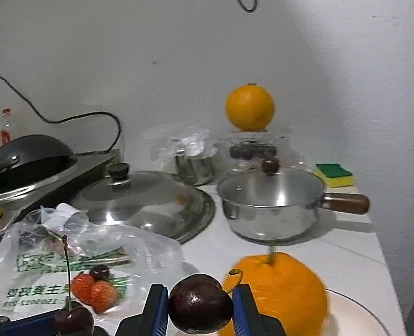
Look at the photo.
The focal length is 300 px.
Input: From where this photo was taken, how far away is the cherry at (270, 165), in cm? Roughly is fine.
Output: Roughly 42 centimeters
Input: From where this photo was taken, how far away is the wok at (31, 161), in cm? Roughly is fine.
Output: Roughly 64 centimeters
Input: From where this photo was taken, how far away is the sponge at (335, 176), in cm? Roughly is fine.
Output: Roughly 57 centimeters
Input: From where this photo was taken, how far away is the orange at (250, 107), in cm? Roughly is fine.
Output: Roughly 53 centimeters
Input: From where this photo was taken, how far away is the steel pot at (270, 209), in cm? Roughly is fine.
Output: Roughly 37 centimeters
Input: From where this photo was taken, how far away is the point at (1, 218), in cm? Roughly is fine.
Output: Roughly 43 centimeters
